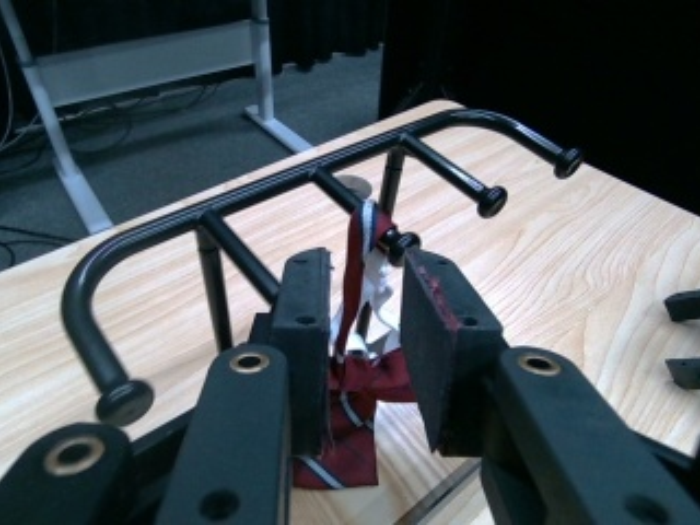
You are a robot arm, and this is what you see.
Prompt: Depth check: is the striped cloth at <359, 379> in front of the black rack at <217, 213> from the camera's point of view?
[A] No
[B] Yes
Response: A

Prompt: Need depth of the point at <182, 173> from the camera.
[A] 1568 mm
[B] 926 mm
[C] 2657 mm
Response: A

Prompt: For this image, determine the depth of the point at <193, 55>.
[A] 1536 mm
[B] 1035 mm
Response: A

